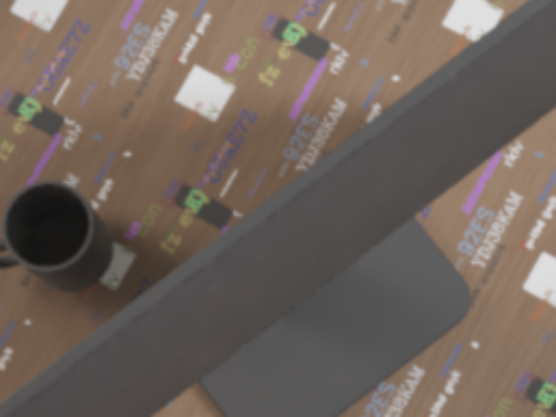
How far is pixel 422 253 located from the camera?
3.774 feet

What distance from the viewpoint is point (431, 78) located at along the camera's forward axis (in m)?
0.768

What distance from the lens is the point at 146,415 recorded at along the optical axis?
1.040 metres

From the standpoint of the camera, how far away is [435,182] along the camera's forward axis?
102.2 cm

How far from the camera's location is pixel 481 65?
2.599 feet

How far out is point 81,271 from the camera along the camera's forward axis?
1109mm

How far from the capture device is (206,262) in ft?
2.469

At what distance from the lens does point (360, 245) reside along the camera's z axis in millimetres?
1033

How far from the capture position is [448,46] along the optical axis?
119.7cm
